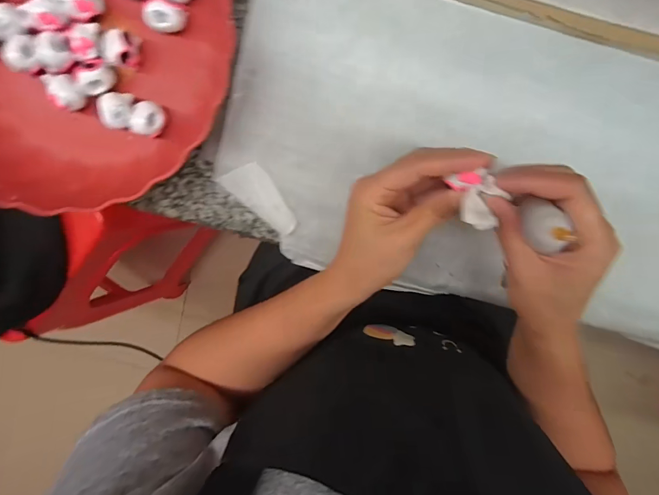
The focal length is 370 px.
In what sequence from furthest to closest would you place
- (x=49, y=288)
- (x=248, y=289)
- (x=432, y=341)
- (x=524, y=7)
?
(x=49, y=288), (x=248, y=289), (x=432, y=341), (x=524, y=7)

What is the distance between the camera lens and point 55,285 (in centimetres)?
62.4

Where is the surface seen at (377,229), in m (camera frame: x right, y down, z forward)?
(0.030, -0.012, 0.227)

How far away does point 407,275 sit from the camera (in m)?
0.31

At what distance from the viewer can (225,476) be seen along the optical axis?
0.20m

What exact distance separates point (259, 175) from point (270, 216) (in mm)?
34

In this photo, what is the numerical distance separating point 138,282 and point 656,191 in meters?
1.20

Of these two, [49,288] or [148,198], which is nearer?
[148,198]

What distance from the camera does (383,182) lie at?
21.7 centimetres

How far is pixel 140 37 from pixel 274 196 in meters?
0.16

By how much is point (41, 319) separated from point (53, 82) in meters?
0.51

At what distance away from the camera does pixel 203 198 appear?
0.31 m

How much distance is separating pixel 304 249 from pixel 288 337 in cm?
6.8

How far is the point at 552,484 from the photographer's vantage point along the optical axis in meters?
0.22

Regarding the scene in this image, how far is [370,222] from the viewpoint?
0.741 ft

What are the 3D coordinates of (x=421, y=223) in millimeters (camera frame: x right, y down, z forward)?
(58, -15, 224)

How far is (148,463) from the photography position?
0.22 m

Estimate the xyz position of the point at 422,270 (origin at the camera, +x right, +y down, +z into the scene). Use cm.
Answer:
(7.8, 1.7, 30.1)

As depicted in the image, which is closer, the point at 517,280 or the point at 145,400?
the point at 517,280

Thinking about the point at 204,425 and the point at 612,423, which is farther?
the point at 612,423

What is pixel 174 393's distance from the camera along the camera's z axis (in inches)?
11.07

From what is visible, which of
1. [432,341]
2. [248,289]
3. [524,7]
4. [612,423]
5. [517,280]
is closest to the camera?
[517,280]

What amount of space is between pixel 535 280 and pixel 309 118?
0.641 feet
